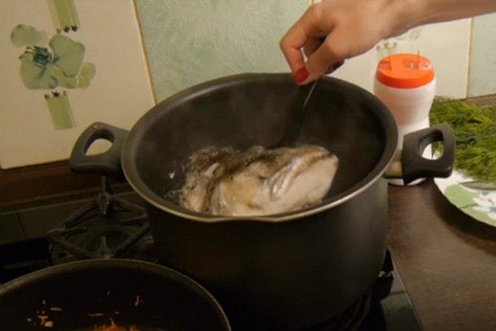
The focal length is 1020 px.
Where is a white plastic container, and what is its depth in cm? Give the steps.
Pixel: (407, 94)
Endpoints: (402, 53), (414, 182)
Size in the image = √((414 − 402)² + (182 − 53)²) = 130 px
Real size ≈ 15.6 cm
Depth = focal length × real size / size in the image = 1020 × 15.6 / 130 = 122.4 cm
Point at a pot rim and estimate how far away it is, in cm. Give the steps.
Pixel: (275, 217)
Endpoints: (121, 158), (395, 143)
Size in the image = √((395 − 121)² + (158 − 143)²) = 274 px
Real size ≈ 27.5 cm
Depth = focal length × real size / size in the image = 1020 × 27.5 / 274 = 102.4 cm
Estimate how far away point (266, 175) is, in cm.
110.7
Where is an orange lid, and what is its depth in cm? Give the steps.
Pixel: (405, 70)
Endpoints: (376, 70), (433, 70)
Size in the image = 433 − 376 = 57 px
Real size ≈ 6.9 cm
Depth = focal length × real size / size in the image = 1020 × 6.9 / 57 = 123.5 cm
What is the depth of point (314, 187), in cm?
109.9
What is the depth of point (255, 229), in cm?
97.1
